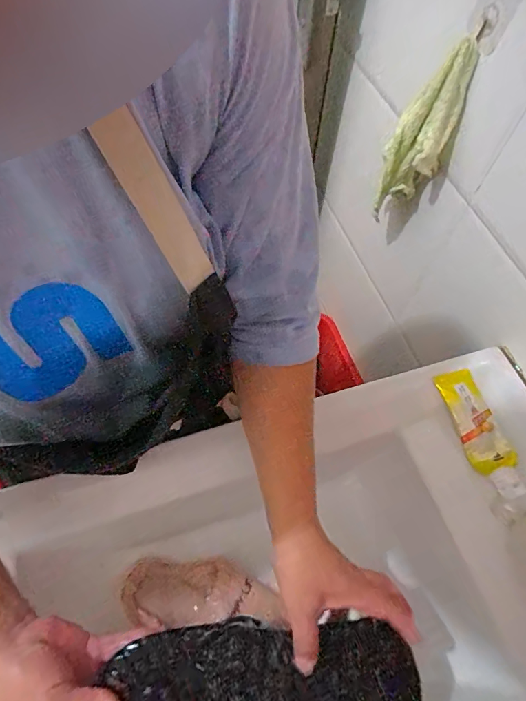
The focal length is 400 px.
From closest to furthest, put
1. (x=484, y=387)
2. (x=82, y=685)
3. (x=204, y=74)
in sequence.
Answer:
(x=204, y=74)
(x=82, y=685)
(x=484, y=387)

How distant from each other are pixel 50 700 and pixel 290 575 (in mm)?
198

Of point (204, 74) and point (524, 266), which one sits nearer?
point (204, 74)

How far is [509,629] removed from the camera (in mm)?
394

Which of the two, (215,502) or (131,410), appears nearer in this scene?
(131,410)

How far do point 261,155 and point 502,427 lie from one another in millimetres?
444

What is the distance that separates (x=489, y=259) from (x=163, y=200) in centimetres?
49.6

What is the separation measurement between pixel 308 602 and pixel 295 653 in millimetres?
43

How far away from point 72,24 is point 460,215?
541 millimetres

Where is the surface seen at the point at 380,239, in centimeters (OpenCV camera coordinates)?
(23.1, -21.7, 78.3)

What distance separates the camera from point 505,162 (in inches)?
18.56

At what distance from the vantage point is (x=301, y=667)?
0.334 meters

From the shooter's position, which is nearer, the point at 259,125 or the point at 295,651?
the point at 259,125

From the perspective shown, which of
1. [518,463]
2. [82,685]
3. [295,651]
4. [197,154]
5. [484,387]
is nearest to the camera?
[197,154]

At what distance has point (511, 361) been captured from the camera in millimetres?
535

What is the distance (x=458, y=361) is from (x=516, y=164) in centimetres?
24.1

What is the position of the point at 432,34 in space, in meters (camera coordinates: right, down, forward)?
(0.207, -0.387, 0.487)

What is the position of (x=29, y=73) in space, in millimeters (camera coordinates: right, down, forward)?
(-97, -116, 167)

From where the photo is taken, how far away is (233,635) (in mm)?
352

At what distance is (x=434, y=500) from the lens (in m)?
0.472

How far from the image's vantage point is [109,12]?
163 millimetres

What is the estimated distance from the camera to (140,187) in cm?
18.9

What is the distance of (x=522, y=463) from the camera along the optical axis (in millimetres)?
464
